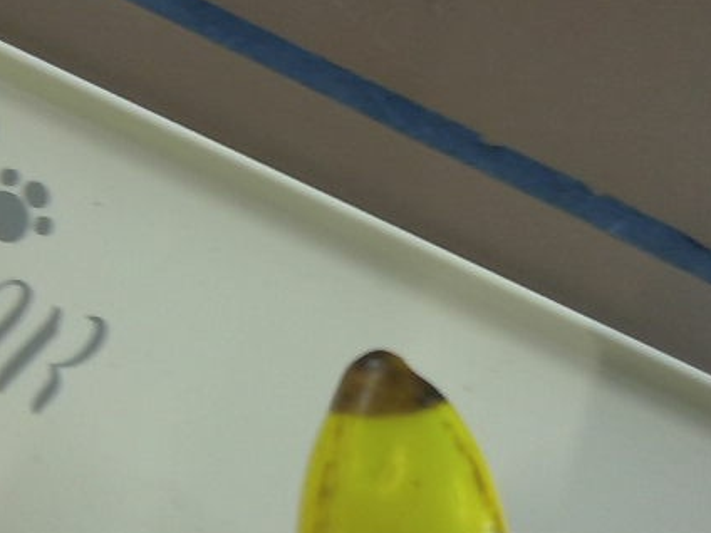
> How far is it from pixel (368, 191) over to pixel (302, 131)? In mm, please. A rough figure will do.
Around 25 mm.
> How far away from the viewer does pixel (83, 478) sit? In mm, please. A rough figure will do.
Around 203 mm.
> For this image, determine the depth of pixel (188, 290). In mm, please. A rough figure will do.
Around 208 mm.
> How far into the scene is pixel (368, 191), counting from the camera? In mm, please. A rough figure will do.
Around 214 mm.
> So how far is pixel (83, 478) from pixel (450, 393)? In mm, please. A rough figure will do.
Around 98 mm.
